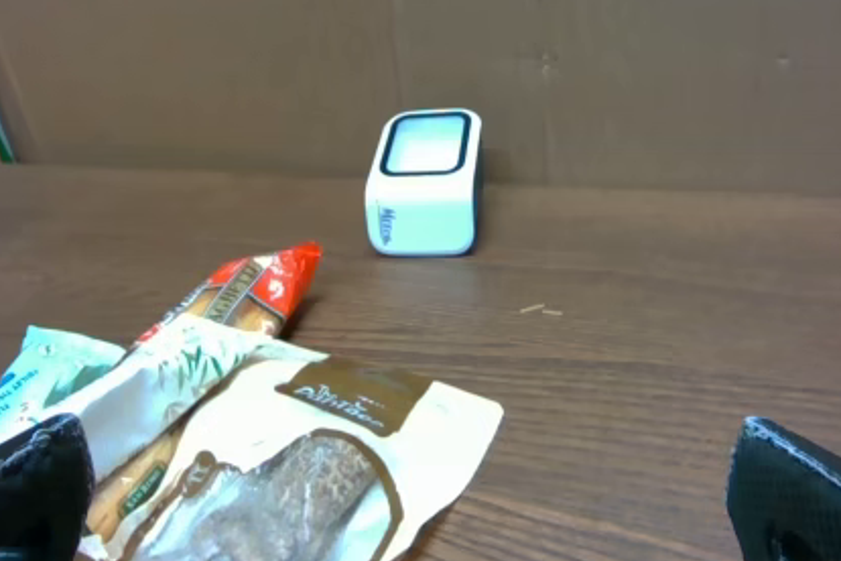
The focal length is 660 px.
[request] camera-relative depth of the scanner versus the pouch: farther or closer?
[reply] Farther.
[request] As seen from the wrist camera, should the pouch be pushed left or right so that it lines up with the gripper?
[reply] Right.
[request] With the scanner as the reference, is the pouch to its left or right in the image?
[reply] Left.
[request] Answer up or down. In the frame, which way is the pouch from the scanner?
[reply] Down.
